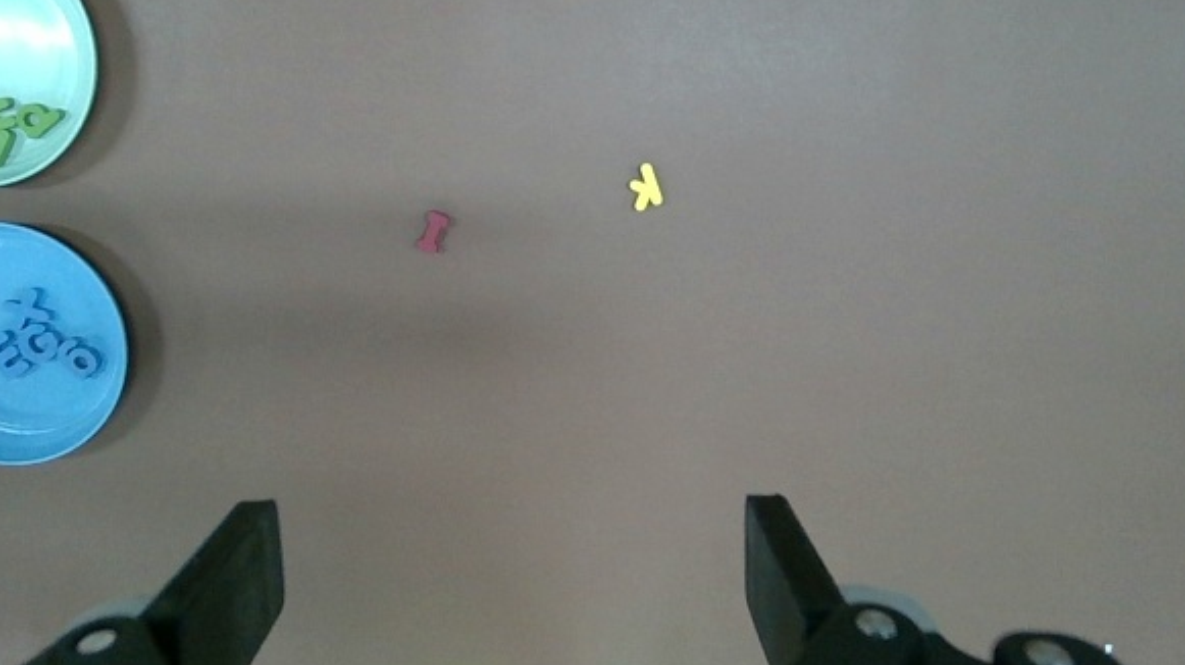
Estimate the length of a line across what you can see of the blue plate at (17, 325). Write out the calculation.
Real size ≈ 19.4 cm
Edge pixels: (19, 227), (19, 464)
Size in the image = 464 − 227 = 237 px
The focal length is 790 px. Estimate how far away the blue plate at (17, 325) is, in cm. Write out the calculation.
Distance from the camera = focal length × real size ÷ size in the image = 790 × 19.4 ÷ 237 = 64.7 cm
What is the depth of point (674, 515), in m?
0.65
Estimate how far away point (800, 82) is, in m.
0.60
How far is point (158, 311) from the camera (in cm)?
63.6
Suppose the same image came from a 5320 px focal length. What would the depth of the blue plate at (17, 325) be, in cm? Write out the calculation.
Distance from the camera = focal length × real size ÷ size in the image = 5320 × 19.4 ÷ 237 = 435.5 cm
